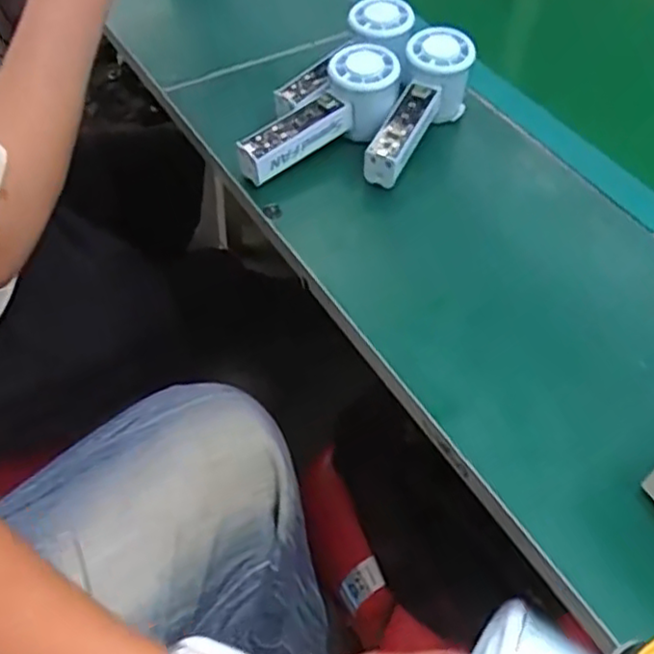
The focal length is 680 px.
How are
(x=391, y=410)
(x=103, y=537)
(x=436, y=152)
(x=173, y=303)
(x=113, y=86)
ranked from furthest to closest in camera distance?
1. (x=113, y=86)
2. (x=173, y=303)
3. (x=391, y=410)
4. (x=436, y=152)
5. (x=103, y=537)

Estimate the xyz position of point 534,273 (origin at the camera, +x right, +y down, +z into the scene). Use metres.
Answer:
(0.189, -0.049, 0.618)

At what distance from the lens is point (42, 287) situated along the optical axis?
78.0 centimetres

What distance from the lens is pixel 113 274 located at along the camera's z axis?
2.659 ft

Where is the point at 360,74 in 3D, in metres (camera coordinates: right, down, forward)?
(0.028, -0.208, 0.560)

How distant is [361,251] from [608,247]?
0.739 ft

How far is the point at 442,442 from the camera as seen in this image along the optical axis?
0.421 metres

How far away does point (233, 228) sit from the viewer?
149.1cm

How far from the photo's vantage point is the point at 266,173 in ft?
1.775

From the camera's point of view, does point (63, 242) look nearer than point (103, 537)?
No

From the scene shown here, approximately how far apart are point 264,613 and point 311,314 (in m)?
0.443

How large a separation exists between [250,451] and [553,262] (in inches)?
12.58

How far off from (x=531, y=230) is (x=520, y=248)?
1.9 centimetres

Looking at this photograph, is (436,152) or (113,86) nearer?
(436,152)

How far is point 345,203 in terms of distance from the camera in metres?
0.555

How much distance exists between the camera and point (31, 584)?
1.086 feet

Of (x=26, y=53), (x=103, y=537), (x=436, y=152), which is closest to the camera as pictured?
(x=103, y=537)

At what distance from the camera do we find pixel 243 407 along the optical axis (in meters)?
0.533

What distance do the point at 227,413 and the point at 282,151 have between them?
21.1cm

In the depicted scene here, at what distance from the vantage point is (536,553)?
15.74 inches

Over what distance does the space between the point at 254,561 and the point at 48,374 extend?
27.2 centimetres

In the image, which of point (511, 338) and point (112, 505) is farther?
point (511, 338)

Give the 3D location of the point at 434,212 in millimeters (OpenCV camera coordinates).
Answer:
(94, -100, 592)
